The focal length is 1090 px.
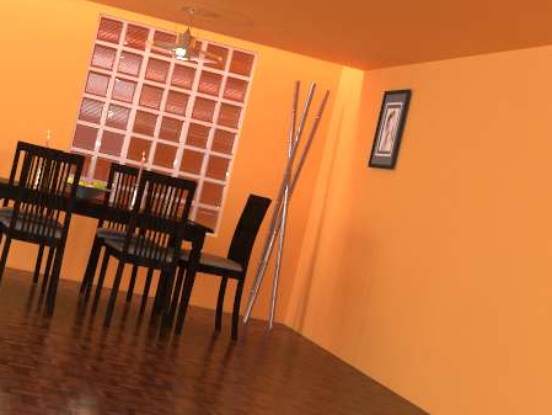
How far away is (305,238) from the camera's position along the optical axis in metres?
7.35

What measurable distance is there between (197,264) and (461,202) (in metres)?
1.39

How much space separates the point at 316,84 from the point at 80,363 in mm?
3518

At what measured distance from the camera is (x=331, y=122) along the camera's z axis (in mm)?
7352

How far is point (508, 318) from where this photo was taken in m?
4.69

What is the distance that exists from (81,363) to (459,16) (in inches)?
82.9

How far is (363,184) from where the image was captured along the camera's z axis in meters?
6.56

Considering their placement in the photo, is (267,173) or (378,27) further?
(267,173)

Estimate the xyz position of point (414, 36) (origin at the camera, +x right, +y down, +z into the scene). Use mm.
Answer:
(663, -822, 5310)

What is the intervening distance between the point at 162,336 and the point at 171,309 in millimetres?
402

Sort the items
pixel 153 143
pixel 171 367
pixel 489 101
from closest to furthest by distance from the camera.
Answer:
pixel 171 367 → pixel 489 101 → pixel 153 143

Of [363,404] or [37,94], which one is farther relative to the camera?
[37,94]

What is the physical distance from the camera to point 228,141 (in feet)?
23.6

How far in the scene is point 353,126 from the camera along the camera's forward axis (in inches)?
273

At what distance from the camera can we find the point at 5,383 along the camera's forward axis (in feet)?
11.9

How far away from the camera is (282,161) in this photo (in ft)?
23.9

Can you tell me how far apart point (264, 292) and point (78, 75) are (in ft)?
6.21

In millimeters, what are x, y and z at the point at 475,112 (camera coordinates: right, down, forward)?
(953, -459, 5377)

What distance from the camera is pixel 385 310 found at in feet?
19.3

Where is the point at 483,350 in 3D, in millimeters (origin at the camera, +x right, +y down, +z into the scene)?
(881, 608, 4832)

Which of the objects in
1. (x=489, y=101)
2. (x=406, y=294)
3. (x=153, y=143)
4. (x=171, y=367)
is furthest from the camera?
(x=153, y=143)

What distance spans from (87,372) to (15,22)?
3283 mm

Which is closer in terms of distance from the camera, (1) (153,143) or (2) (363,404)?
(2) (363,404)
